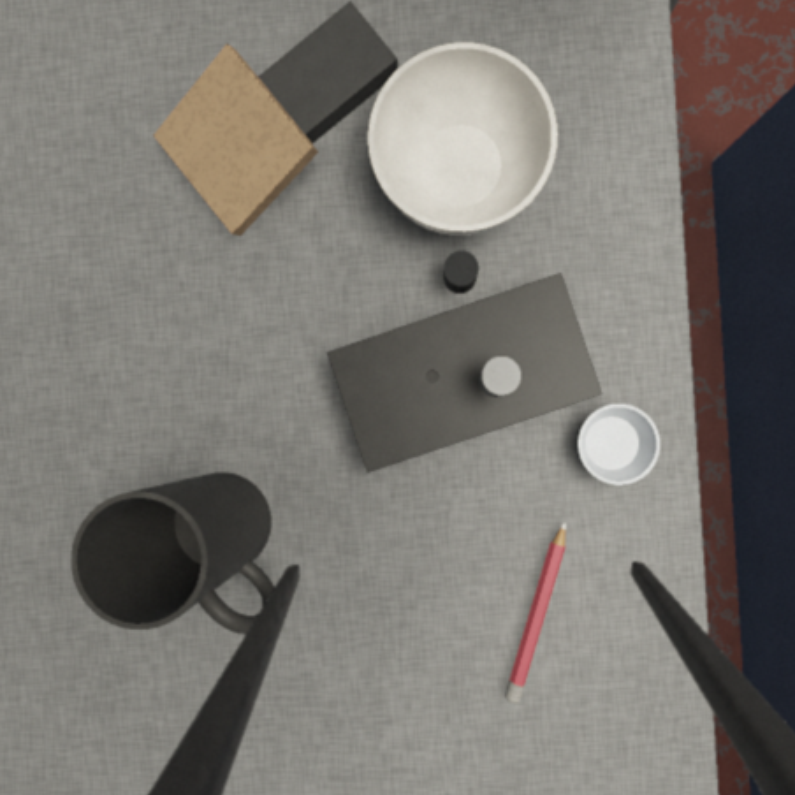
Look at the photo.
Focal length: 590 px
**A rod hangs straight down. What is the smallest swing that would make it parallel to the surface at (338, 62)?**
90°.

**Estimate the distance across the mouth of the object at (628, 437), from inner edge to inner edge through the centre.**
1.9 inches.

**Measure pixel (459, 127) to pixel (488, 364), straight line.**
7.0 inches.

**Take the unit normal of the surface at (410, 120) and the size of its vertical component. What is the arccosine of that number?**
45°.

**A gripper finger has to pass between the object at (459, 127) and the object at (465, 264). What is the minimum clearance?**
0.4 inches.

